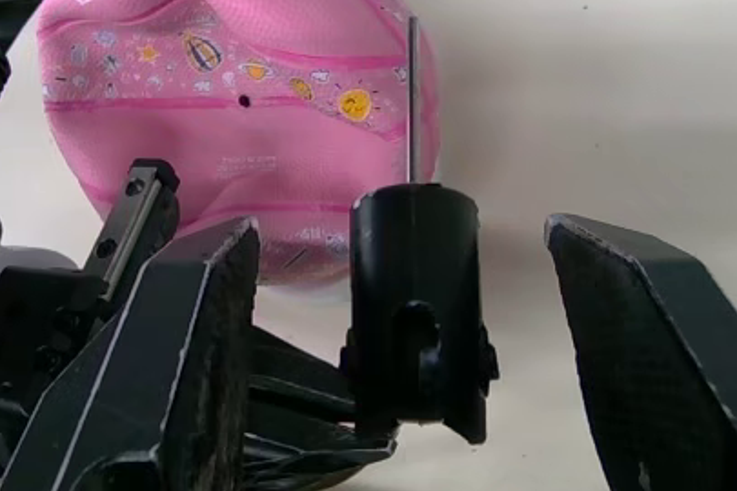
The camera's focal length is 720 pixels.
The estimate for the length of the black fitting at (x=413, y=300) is 0.033 m.
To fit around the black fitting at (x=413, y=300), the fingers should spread 0.019 m.
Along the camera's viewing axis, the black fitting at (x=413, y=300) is 0.097 m out.
